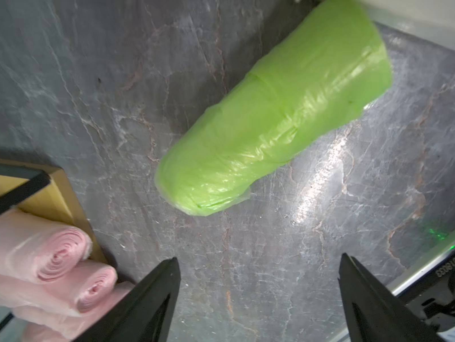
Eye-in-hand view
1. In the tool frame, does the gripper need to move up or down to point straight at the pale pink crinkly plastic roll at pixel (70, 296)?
down
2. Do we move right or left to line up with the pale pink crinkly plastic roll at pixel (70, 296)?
left
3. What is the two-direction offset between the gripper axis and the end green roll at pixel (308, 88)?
right: 2 centimetres and up: 8 centimetres
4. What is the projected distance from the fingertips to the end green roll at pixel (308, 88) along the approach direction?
about 3 centimetres
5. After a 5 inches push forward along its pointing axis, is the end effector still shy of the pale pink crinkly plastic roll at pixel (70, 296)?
no
